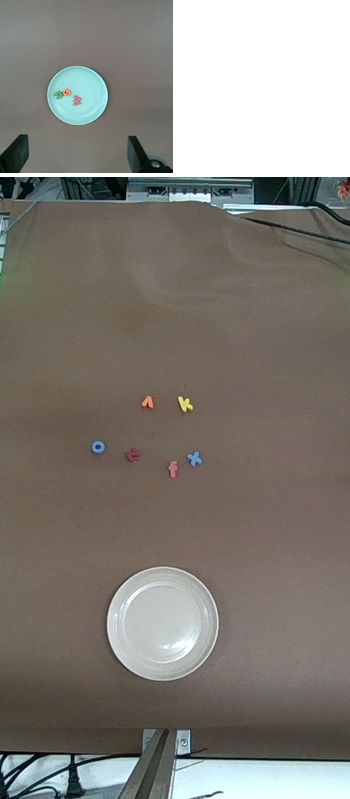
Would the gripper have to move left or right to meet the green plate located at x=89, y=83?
With respect to the fingers, the green plate located at x=89, y=83 is located on the right.

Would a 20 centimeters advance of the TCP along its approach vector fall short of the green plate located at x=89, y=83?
yes

